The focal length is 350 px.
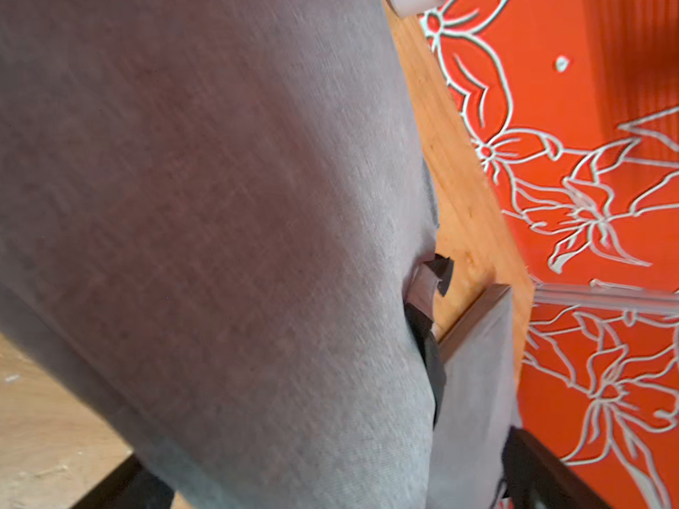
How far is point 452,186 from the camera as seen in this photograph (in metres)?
0.516

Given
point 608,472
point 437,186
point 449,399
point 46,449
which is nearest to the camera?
point 46,449

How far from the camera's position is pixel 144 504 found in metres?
0.080

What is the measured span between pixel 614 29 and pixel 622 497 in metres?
0.727

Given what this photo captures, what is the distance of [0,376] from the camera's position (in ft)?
0.537

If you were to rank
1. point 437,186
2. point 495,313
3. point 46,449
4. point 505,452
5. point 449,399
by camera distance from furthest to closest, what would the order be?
point 495,313 > point 437,186 > point 449,399 > point 46,449 > point 505,452

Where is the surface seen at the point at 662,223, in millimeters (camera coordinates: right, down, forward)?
(551, -50, 594)

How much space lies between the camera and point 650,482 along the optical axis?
2.049 ft

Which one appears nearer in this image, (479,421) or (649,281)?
(479,421)

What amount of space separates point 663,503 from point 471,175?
62.8 centimetres

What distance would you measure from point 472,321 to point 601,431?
0.446 metres

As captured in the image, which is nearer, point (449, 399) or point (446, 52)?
point (449, 399)

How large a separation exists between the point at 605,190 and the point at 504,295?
0.244 m

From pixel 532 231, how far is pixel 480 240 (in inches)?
8.73

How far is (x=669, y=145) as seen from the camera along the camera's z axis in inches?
19.14

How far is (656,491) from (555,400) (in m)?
0.195

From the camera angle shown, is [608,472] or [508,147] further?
[608,472]

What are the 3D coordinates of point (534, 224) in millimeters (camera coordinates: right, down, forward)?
(401, -58, 716)

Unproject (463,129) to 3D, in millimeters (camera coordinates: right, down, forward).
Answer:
(193, -182, 540)

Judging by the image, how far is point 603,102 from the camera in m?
0.474

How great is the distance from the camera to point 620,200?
0.591m

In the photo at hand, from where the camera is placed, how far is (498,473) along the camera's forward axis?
51.4 cm

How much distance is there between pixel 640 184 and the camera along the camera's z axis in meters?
0.551
